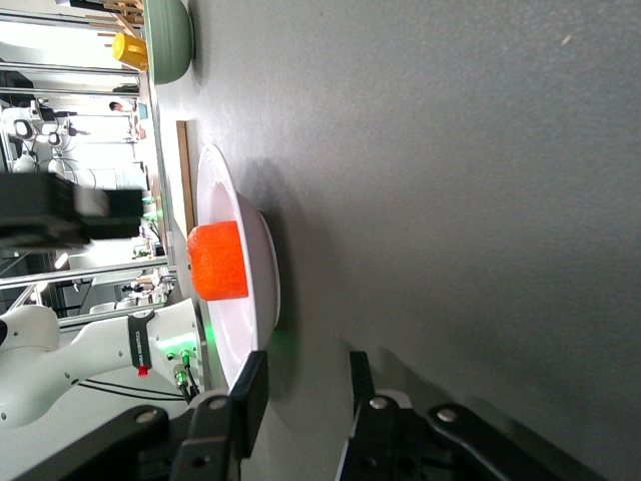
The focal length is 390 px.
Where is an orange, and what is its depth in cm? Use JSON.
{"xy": [218, 262], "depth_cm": 29.4}
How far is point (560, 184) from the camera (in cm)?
9.1
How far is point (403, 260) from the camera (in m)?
0.150
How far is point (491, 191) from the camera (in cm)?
10.9
